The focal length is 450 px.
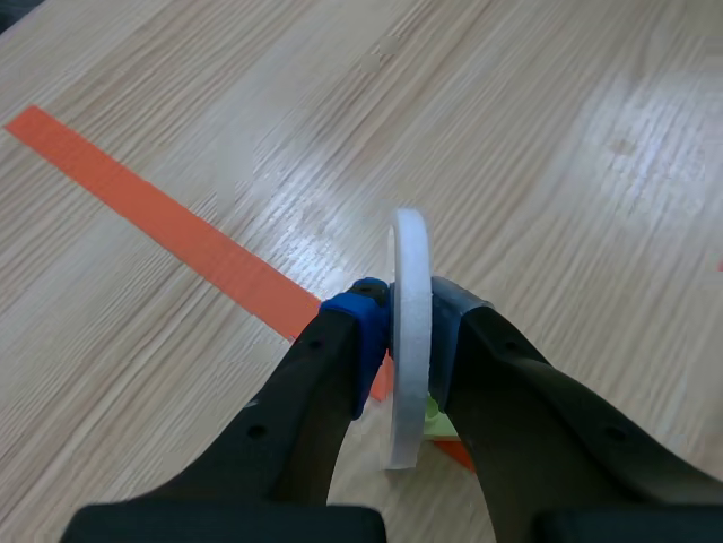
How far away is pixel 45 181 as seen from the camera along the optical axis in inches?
8.24

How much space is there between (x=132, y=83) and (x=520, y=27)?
19.6 cm

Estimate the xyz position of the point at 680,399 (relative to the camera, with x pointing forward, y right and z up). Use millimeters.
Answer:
(146, 105, -40)

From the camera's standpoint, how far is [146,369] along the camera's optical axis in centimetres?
17.0

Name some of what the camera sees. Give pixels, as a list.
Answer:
- white oval card (406, 255)

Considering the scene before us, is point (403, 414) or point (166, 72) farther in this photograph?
point (166, 72)

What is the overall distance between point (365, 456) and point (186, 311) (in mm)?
89

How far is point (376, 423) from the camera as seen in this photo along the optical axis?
0.155 meters

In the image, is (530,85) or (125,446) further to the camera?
(530,85)

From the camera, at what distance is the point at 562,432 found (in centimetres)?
6.8

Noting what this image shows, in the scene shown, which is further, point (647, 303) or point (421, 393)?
point (647, 303)

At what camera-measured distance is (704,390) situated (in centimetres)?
14.6

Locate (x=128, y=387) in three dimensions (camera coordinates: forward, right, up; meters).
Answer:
(0.168, -0.090, -0.041)

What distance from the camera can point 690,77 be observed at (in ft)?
0.627

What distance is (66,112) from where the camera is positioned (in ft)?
0.735

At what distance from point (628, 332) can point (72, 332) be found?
21.3cm

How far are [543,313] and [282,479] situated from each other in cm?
12.7

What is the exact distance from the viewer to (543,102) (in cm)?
19.5
